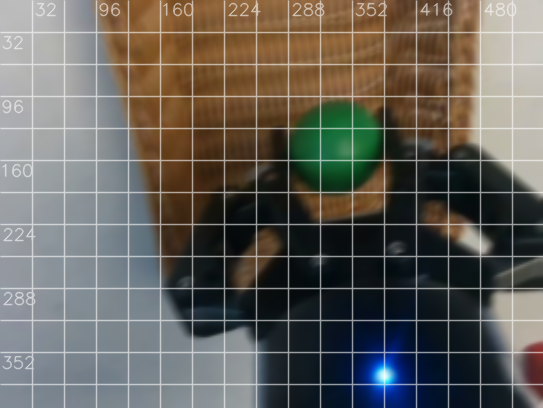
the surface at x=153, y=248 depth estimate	380 mm.
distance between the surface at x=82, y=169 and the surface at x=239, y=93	118 mm.
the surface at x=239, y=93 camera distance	319 mm.
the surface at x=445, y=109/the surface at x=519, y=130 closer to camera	The surface at x=445, y=109.
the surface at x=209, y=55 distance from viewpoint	308 mm.
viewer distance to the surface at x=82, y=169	344 mm.
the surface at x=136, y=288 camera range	395 mm.
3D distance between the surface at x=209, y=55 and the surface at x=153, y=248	149 mm.
